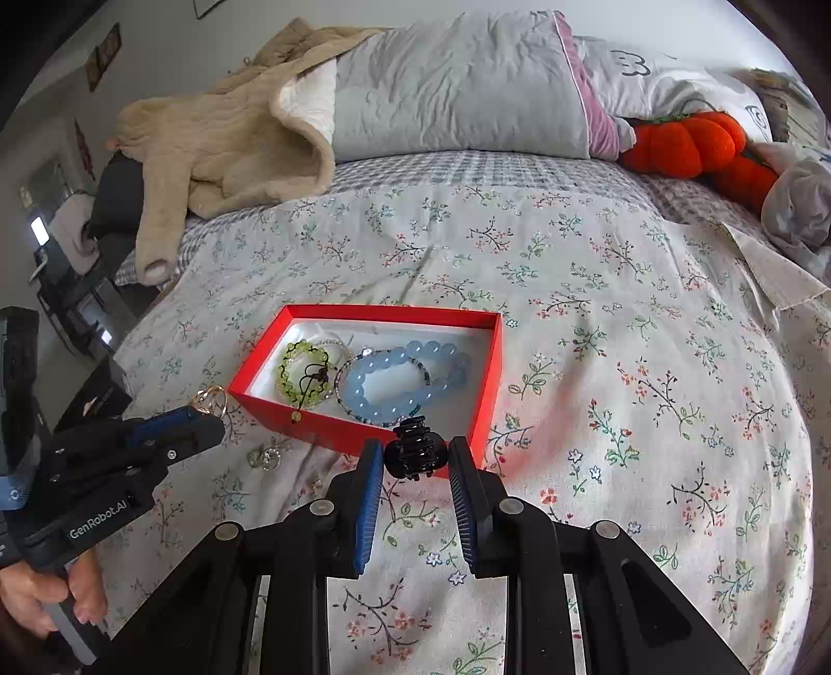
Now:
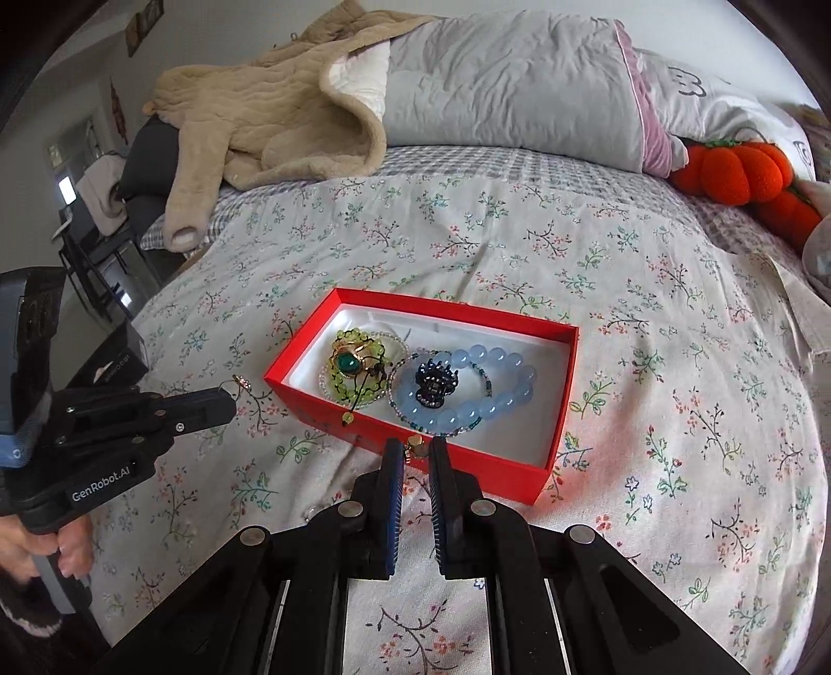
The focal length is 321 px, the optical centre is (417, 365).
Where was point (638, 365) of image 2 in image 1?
[578, 343]
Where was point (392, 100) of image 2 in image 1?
[341, 118]
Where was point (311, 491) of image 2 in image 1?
[279, 490]
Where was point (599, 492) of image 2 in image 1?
[541, 467]
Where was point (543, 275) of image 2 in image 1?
[484, 270]
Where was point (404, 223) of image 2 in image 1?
[355, 237]
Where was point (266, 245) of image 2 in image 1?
[231, 271]
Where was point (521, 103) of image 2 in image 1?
[463, 105]
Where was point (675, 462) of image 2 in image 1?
[624, 432]
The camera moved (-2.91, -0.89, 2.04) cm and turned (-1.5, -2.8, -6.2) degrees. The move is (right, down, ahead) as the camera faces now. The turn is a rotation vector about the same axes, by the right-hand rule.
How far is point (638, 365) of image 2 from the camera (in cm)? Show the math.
In image 1: (578, 343)
Lens distortion: too large to triangulate
Depth ≈ 20.7 cm
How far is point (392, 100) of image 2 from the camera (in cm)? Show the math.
In image 1: (341, 118)
Lens distortion: too large to triangulate
Depth ≈ 53.4 cm
